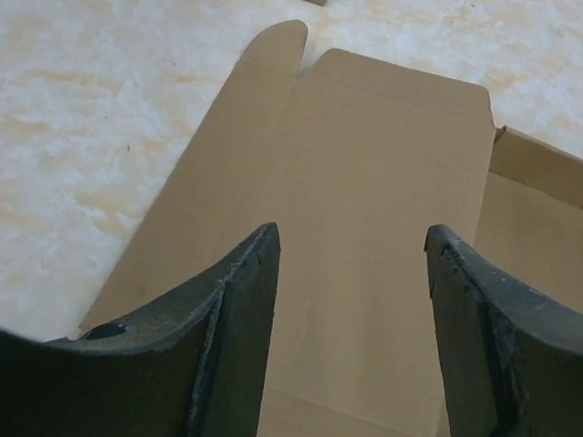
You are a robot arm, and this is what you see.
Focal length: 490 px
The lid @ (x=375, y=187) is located 23.5 cm from the end effector's fingertips.
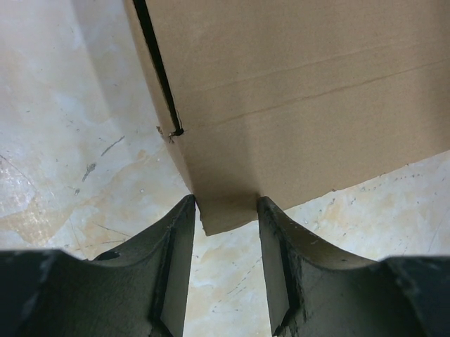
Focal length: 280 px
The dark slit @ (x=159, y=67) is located 7.8 cm from the end effector's fingertips.
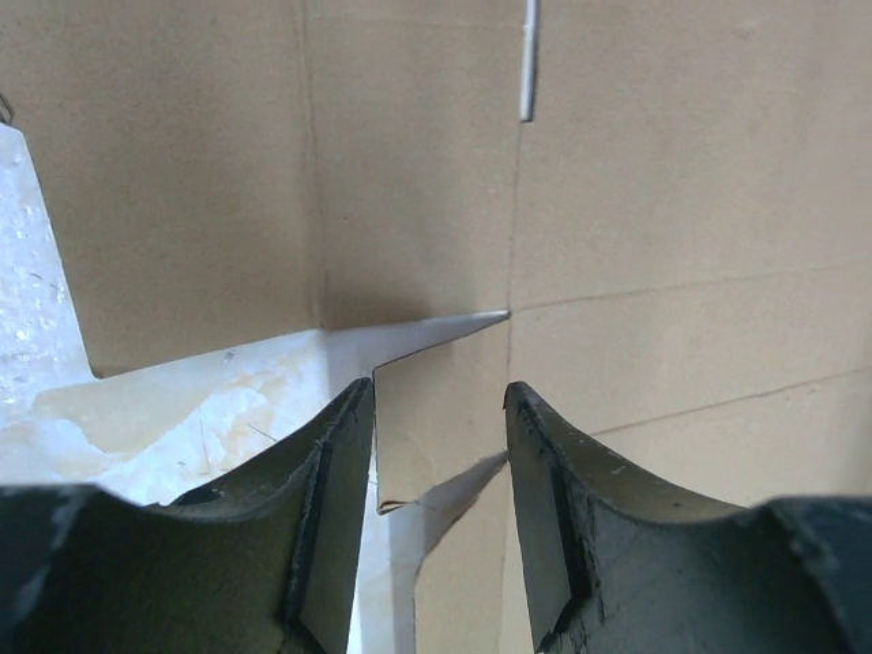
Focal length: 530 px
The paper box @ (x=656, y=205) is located 10.6 cm from the end effector's fingertips.
